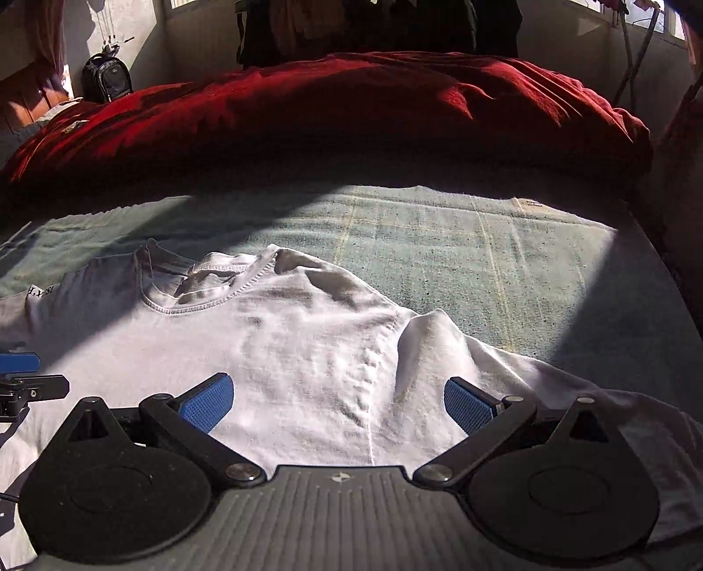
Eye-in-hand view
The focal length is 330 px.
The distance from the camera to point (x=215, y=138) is 46 cm.
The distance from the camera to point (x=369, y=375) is 23 cm.
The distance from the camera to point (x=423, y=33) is 96 cm.
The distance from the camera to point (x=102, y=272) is 34 cm.
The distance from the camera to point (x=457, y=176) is 42 cm.
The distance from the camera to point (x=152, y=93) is 75 cm.
